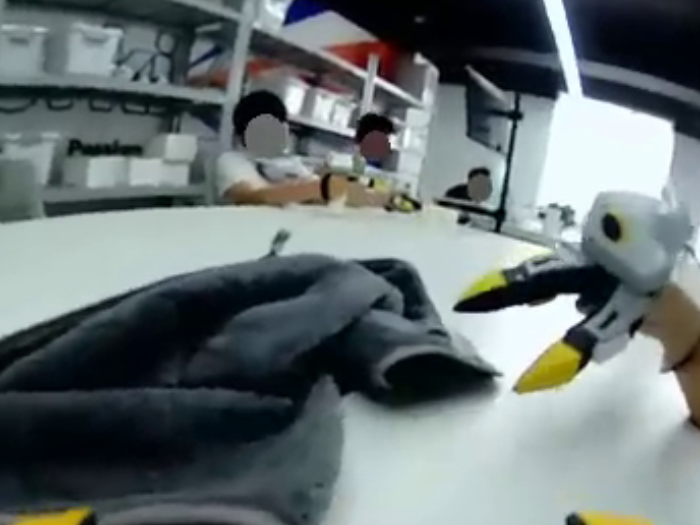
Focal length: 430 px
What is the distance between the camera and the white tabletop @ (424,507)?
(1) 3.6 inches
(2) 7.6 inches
(2)
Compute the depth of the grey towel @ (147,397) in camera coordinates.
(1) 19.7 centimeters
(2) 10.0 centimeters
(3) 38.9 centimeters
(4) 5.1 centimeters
(1)
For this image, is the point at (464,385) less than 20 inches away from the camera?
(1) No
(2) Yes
(2)
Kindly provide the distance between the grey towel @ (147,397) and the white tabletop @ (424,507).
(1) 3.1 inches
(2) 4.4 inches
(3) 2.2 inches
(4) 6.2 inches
(4)
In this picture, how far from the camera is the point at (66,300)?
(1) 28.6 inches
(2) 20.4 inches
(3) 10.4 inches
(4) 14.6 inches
(4)
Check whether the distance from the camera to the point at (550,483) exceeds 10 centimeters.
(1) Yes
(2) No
(1)
